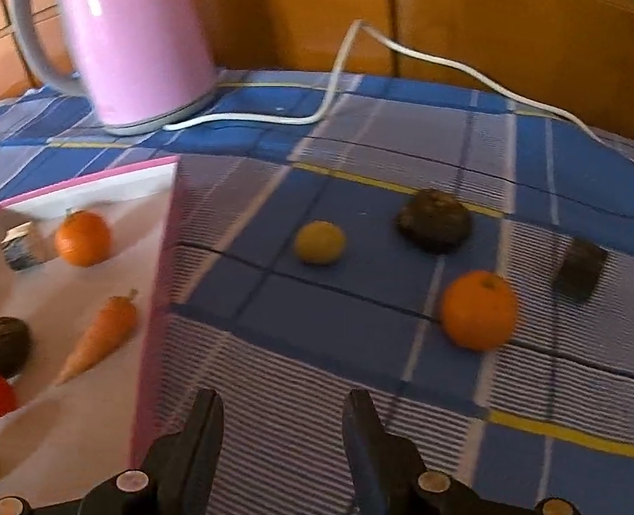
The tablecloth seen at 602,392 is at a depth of 181 mm.
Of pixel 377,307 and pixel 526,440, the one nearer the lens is pixel 526,440.
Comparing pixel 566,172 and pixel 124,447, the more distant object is pixel 566,172.
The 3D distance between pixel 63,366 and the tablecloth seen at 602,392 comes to 297 mm.
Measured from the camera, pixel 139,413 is 153 mm away.
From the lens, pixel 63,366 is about 202 mm away.
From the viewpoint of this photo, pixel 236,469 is 164 mm away.
